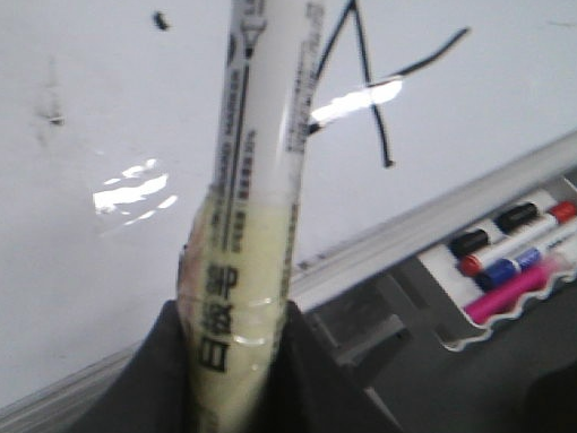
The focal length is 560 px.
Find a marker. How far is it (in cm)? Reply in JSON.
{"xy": [234, 276], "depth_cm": 9.4}
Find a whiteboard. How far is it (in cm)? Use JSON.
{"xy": [43, 121], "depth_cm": 18.0}
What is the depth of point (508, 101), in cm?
29.1
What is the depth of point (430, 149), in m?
0.264
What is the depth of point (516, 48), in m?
0.293
